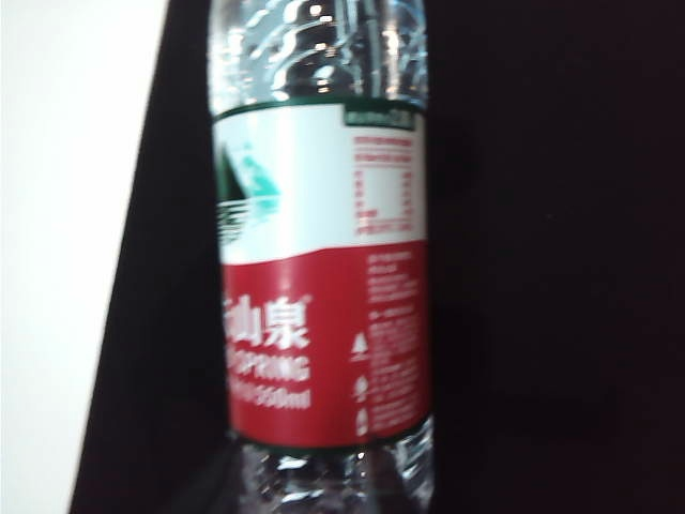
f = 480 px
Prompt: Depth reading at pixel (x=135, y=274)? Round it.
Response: approx. 8 inches

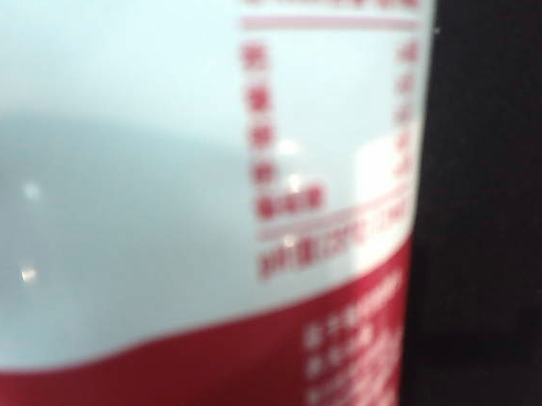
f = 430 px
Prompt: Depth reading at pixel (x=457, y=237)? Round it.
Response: approx. 4 inches

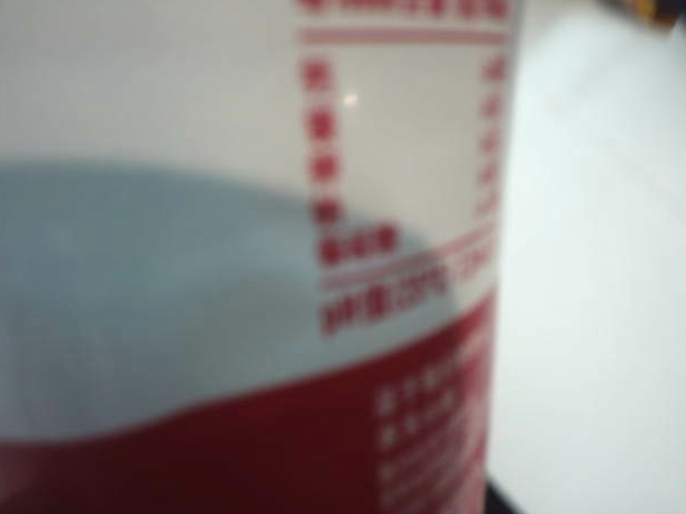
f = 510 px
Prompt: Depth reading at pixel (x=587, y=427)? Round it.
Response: approx. 8 inches

